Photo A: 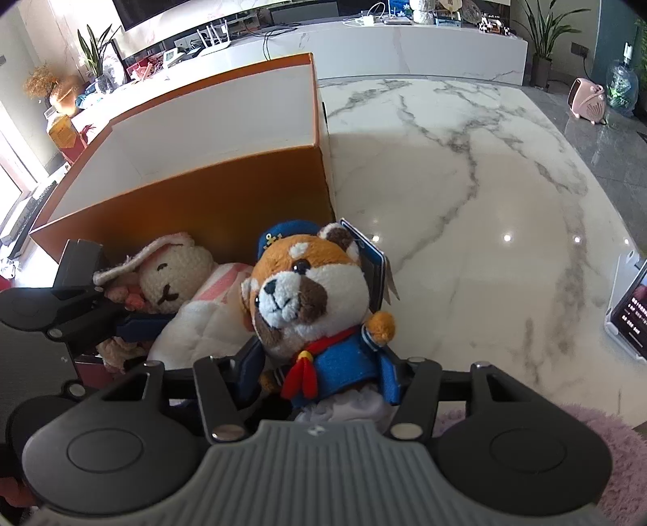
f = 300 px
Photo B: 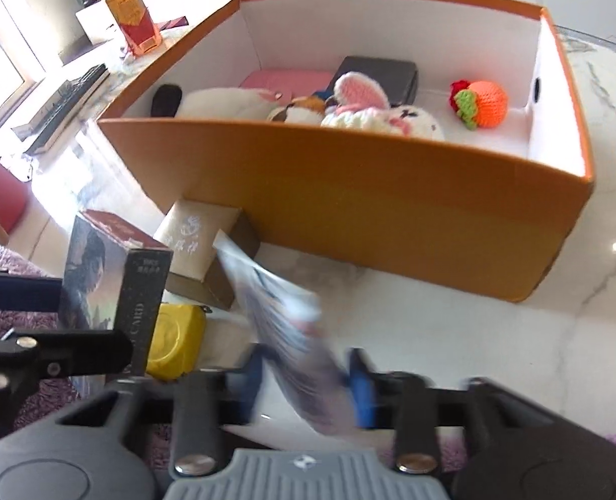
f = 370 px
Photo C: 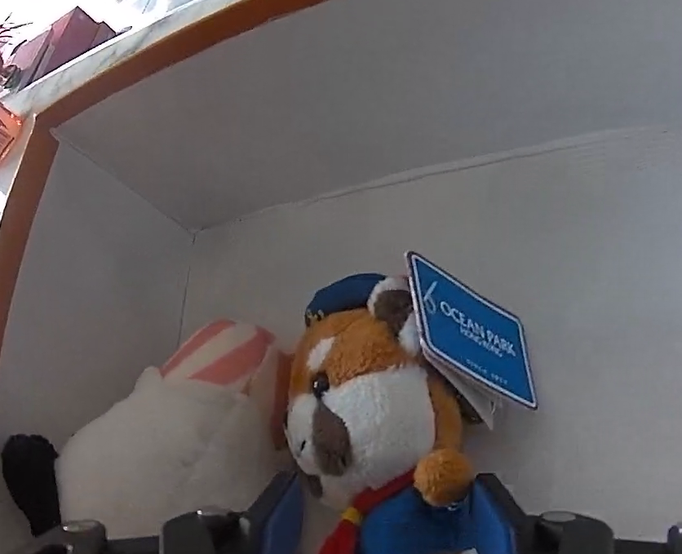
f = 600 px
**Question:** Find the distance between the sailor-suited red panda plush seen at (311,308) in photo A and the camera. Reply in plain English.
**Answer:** The sailor-suited red panda plush seen at (311,308) in photo A appears at a camera distance of 0.113 metres.

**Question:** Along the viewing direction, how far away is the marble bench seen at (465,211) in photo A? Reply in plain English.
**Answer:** The distance from the camera to the marble bench seen at (465,211) in photo A comes out to 0.265 metres.

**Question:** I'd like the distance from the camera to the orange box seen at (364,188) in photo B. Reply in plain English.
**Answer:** From the lens, the orange box seen at (364,188) in photo B is about 0.186 metres away.

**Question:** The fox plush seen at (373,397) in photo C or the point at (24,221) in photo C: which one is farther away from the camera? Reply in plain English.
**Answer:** When the fox plush seen at (373,397) in photo C and the point at (24,221) in photo C are compared by camera distance, the farther is the point at (24,221) in photo C.

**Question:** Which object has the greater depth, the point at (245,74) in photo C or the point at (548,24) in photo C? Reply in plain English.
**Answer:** Looking at the point at (245,74) in photo C and the point at (548,24) in photo C, the one further back is the point at (245,74) in photo C.

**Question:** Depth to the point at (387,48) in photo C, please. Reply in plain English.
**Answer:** The point at (387,48) in photo C has a depth from the camera of 0.196 metres.

